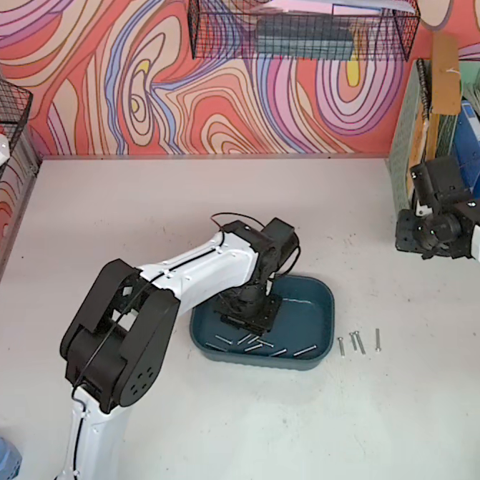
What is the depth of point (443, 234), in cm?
67.6
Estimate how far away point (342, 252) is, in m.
1.061
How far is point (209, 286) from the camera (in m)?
0.615
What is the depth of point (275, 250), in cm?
73.1
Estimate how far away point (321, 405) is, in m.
0.870
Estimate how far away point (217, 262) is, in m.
0.631
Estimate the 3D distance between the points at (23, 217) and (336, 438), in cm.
78.5
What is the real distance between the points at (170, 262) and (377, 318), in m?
0.509
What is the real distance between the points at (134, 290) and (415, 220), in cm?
47.1
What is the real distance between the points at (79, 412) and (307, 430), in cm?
41.2
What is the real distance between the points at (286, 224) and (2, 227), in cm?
68.7
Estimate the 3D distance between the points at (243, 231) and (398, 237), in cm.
26.4
